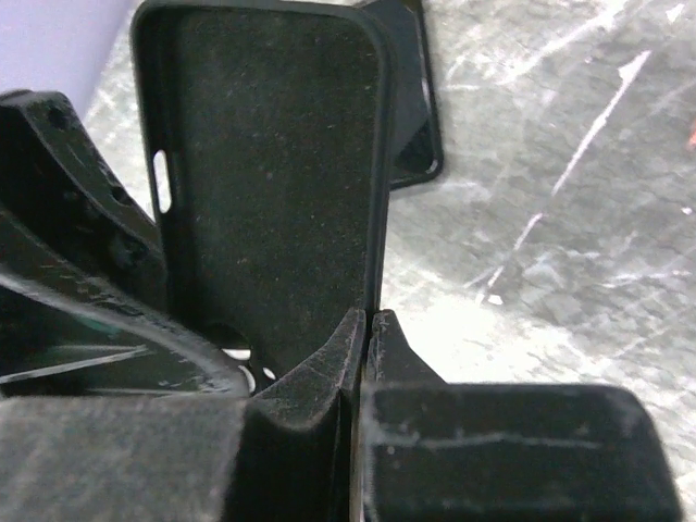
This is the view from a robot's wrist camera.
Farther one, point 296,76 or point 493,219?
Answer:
point 493,219
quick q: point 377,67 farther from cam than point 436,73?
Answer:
nope
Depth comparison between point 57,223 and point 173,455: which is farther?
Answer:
point 57,223
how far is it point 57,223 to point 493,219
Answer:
240 millimetres
